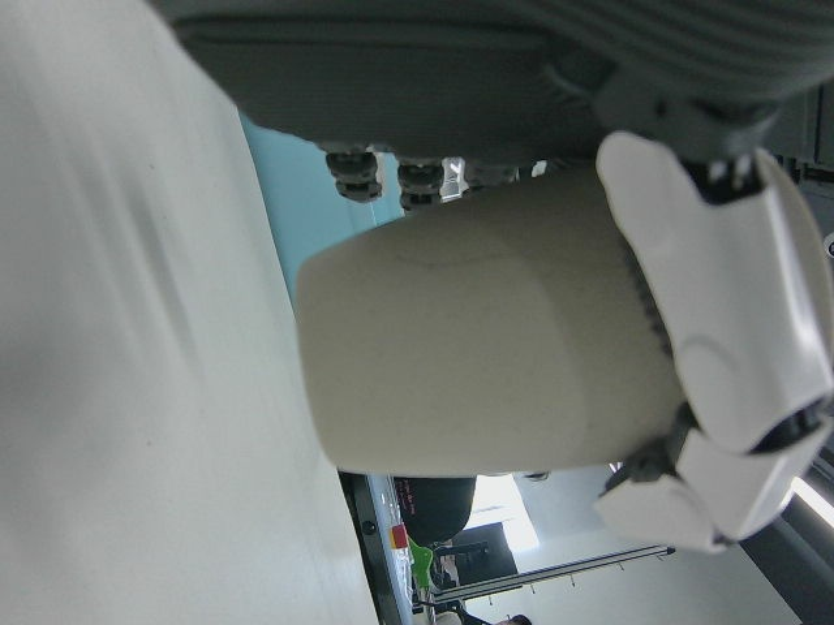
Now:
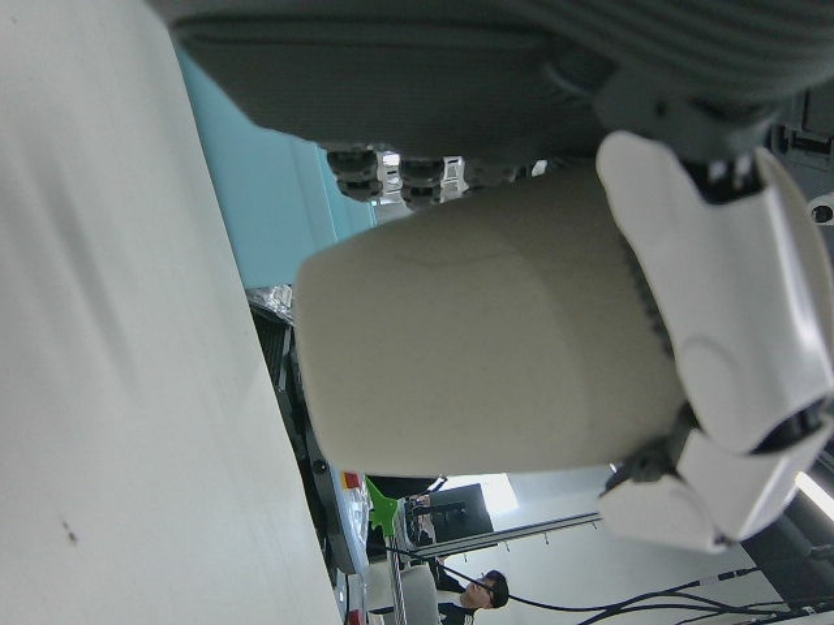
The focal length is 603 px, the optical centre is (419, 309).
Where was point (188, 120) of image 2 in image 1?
[262, 213]
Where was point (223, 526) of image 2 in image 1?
[309, 606]
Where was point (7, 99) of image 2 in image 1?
[153, 243]
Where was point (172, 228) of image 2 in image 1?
[258, 322]
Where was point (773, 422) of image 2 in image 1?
on the gripper
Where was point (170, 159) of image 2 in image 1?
[253, 256]
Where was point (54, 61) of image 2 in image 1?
[178, 195]
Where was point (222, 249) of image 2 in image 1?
[291, 330]
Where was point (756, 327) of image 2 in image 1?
moved
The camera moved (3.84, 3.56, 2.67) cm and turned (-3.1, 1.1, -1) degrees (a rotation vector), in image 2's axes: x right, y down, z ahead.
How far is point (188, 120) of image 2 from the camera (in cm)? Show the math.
In image 1: (262, 213)
Lens distortion: small
With the camera's turn undone = (262, 213) rotated by (3.1, -1.1, 1) degrees = (250, 176)
Parallax in x = 250 - 188 = 62 px
Pixels from centre = 250 - 419 = -169 px
Depth = (focal length × move right - pixels from centre × move ahead) / parallax = (603 × 3.84 - (-169) × 2.67) / 62 = (2315.52 - (-451.23)) / 62 = 2766.75 / 62 = 44.6 cm
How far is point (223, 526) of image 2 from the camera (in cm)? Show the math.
In image 1: (309, 606)
Lens distortion: small
With the camera's turn undone = (309, 606) rotated by (3.1, -1.1, 1) degrees = (295, 565)
Parallax in x = 295 - 223 = 72 px
Pixels from centre = 295 - 419 = -124 px
Depth = (focal length × move right - pixels from centre × move ahead) / parallax = (603 × 3.84 - (-124) × 2.67) / 72 = (2315.52 - (-331.08)) / 72 = 2646.6 / 72 = 36.8 cm
